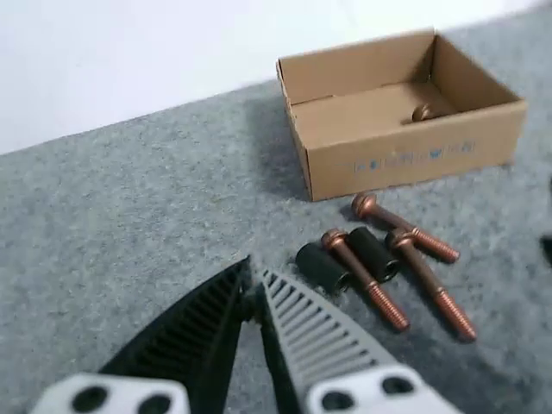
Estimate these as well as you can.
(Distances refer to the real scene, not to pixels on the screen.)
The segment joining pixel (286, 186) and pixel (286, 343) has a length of twenty-two centimetres.
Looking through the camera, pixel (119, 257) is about twenty-seven centimetres away.
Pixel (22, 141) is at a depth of forty-one centimetres.
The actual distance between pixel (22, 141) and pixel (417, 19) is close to forty-six centimetres.
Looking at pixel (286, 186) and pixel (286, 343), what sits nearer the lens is pixel (286, 343).
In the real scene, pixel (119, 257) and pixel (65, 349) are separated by seven centimetres, point to point.
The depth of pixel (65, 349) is twenty-three centimetres.
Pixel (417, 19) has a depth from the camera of forty-six centimetres.
